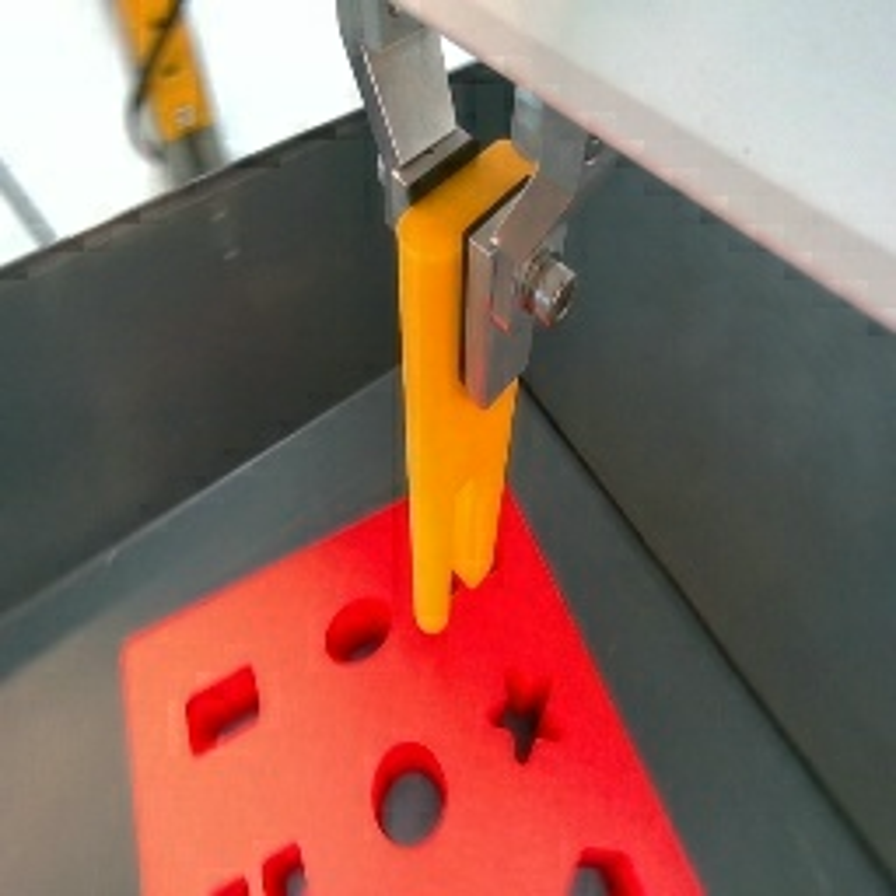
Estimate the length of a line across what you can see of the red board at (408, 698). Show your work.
True size ≈ 25.0 cm
Edge pixels: (127, 698), (610, 698)
Size in the image = 610 - 127 = 483 px
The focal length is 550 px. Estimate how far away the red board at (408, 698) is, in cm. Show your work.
Distance = focal length · true size / size in the image = 550 · 25.0 / 483 = 28.5 cm
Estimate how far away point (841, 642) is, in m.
0.300
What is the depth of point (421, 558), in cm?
19.8
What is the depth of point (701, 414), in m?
0.352
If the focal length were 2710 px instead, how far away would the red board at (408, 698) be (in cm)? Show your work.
Distance = focal length · true size / size in the image = 2710 · 25.0 / 483 = 140.3 cm
